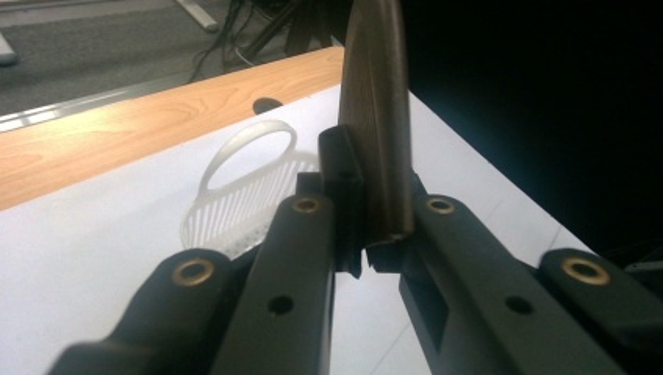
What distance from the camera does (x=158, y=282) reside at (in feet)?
0.198

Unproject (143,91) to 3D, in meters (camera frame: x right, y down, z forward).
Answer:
(-0.677, -0.347, 1.211)

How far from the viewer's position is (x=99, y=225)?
29.1 cm

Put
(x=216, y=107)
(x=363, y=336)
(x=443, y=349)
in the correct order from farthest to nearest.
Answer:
(x=216, y=107), (x=363, y=336), (x=443, y=349)

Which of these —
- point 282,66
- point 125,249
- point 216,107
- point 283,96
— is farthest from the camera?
point 282,66

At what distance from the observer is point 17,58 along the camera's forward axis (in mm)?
1082

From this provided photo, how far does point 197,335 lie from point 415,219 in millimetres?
51

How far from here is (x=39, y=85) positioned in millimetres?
1078

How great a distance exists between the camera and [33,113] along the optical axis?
1010 millimetres

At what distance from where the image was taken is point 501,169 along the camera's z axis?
68.4 cm

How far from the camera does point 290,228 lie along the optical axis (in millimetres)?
73

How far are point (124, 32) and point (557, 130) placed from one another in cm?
154.3

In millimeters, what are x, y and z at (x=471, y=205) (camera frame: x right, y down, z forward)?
(198, 25, 481)

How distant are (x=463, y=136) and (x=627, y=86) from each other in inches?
9.93

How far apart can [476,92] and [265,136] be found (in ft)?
1.476

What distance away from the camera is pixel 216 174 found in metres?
0.363

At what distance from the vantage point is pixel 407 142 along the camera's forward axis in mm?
77

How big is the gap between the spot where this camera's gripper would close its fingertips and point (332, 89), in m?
0.439

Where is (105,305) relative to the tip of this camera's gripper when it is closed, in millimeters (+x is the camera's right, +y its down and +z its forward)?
(-179, 95, 152)

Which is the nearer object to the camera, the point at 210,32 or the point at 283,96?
the point at 283,96

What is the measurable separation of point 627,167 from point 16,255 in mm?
792

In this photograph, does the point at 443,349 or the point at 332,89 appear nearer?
the point at 443,349

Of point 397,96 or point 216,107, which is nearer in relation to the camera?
point 397,96

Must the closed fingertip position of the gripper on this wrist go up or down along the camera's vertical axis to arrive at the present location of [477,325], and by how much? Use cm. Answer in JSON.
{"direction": "down", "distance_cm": 2.6}

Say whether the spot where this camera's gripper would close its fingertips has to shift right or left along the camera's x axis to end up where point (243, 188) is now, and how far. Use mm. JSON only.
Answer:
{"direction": "left", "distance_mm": 75}

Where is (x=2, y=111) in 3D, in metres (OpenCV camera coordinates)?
(-0.961, -0.223, 0.986)

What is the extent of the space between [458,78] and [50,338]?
0.696 m
